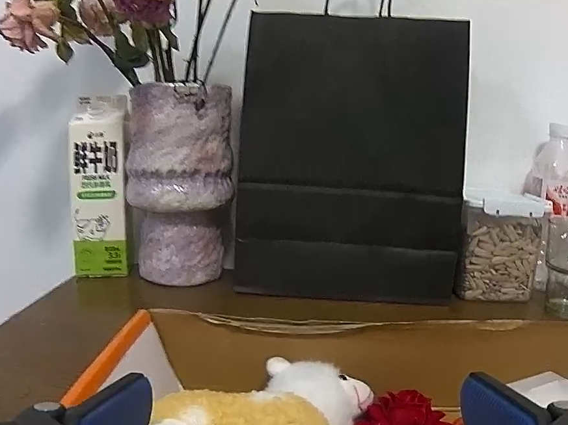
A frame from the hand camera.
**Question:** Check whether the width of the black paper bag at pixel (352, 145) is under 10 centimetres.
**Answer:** No.

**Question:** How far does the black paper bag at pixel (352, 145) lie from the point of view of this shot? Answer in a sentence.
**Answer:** Along the camera's viewing axis, the black paper bag at pixel (352, 145) is 525 millimetres out.

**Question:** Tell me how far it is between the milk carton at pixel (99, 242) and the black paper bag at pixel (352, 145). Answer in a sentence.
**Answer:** Measured in 3D, the distance from the milk carton at pixel (99, 242) to the black paper bag at pixel (352, 145) is 336 millimetres.

